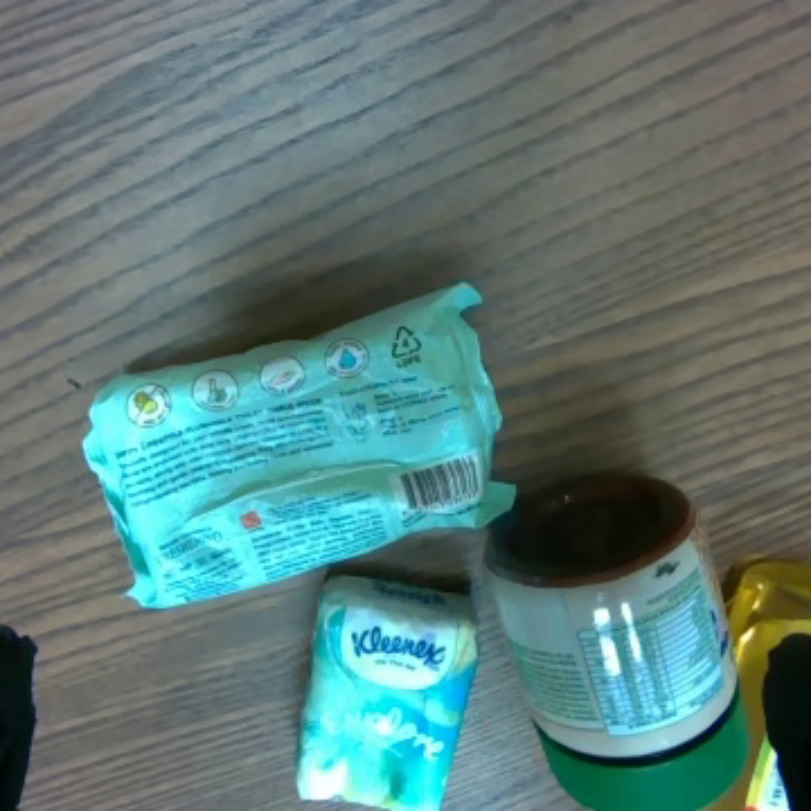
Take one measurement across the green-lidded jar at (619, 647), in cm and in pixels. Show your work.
Real span ≈ 5.9 cm
Opposite edges: (522, 676), (723, 618)
Span in the image = √((723 − 522)² + (676 − 618)²) = 209 px
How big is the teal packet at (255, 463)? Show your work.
Real span ≈ 12.0 cm
Opposite edges: (110, 503), (494, 398)
Span in the image = √((494 − 110)² + (503 − 398)²) = 398 px
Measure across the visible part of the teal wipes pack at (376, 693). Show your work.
Real span ≈ 5.1 cm
Opposite edges: (312, 685), (466, 706)
Span in the image = √((466 − 312)² + (706 − 685)²) = 155 px
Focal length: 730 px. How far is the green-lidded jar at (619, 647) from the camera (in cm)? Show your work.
Distance = focal length × real span ÷ span in the image = 730 × 5.9 ÷ 209 = 20.6 cm
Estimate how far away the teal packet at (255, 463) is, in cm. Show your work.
Distance = focal length × real span ÷ span in the image = 730 × 12.0 ÷ 398 = 22.0 cm
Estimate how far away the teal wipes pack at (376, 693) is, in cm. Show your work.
Distance = focal length × real span ÷ span in the image = 730 × 5.1 ÷ 155 = 24.0 cm
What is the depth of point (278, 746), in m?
0.270
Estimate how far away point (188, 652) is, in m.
0.257
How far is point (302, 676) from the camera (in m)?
0.263
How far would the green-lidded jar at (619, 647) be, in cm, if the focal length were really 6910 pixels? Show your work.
Distance = focal length × real span ÷ span in the image = 6910 × 5.9 ÷ 209 = 195.1 cm
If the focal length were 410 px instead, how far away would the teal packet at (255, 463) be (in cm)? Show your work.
Distance = focal length × real span ÷ span in the image = 410 × 12.0 ÷ 398 = 12.4 cm
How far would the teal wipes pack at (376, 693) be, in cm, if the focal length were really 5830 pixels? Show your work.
Distance = focal length × real span ÷ span in the image = 5830 × 5.1 ÷ 155 = 191.8 cm
